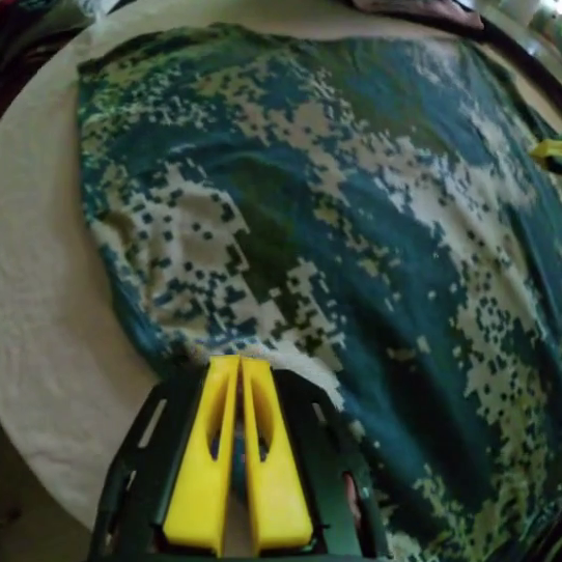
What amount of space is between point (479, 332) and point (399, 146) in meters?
0.185

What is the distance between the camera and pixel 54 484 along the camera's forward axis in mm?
144

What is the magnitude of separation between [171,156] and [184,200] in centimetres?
5.4

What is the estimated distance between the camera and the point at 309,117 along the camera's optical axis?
27.1 cm

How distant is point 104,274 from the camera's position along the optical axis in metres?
0.203

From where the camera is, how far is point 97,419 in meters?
0.168

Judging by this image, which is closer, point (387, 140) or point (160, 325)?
point (160, 325)

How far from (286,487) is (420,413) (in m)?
0.166

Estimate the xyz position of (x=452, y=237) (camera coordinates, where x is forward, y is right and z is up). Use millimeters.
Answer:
(236, 149, 45)

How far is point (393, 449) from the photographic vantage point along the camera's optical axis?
0.172 m

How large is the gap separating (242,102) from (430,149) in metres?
0.191

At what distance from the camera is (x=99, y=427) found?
0.166m

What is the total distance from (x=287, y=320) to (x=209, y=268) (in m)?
0.068

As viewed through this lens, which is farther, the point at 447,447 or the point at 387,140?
the point at 387,140

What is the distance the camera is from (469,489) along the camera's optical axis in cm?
16.8

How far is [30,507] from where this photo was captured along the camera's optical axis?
71.1cm

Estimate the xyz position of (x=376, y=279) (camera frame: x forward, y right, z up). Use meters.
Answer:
(0.213, 0.071, 0.003)

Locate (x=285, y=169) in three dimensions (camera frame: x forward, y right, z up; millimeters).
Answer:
(240, 5, 93)

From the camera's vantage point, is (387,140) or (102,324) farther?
(387,140)

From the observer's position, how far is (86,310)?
19.3cm

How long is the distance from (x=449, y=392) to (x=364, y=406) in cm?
7.3
